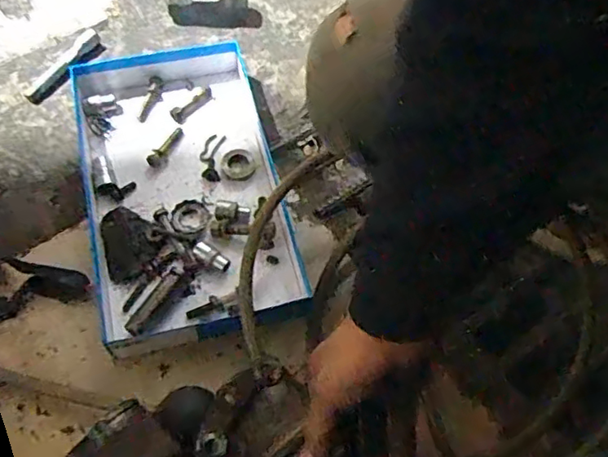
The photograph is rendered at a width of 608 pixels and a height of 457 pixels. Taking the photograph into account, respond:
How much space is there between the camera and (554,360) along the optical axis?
500 mm

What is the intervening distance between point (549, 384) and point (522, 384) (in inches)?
0.89

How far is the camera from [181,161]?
684mm

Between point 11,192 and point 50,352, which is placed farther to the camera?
point 11,192

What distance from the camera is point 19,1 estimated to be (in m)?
0.824

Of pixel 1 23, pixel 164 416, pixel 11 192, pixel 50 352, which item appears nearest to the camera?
pixel 164 416

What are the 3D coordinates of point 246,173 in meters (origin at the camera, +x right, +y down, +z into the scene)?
(-0.069, -0.066, 0.684)

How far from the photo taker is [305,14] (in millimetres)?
850

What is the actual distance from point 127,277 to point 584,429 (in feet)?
1.497

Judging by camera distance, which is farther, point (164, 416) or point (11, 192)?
point (11, 192)

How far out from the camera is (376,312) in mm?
411

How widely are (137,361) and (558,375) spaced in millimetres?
394

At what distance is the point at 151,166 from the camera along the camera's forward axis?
676mm

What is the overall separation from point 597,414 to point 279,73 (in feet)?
1.815

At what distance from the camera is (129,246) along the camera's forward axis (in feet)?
2.045

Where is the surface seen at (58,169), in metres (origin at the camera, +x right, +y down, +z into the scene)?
(-0.293, -0.071, 0.680)

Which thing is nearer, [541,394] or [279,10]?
[541,394]

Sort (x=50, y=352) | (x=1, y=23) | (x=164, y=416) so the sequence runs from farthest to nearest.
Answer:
(x=1, y=23) → (x=50, y=352) → (x=164, y=416)

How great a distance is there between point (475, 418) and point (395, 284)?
18.4cm

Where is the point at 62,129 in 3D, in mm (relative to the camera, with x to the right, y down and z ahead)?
(-301, -123, 709)

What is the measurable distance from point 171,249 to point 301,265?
14.4 cm

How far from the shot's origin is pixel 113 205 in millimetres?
647

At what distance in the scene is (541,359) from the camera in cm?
50.3
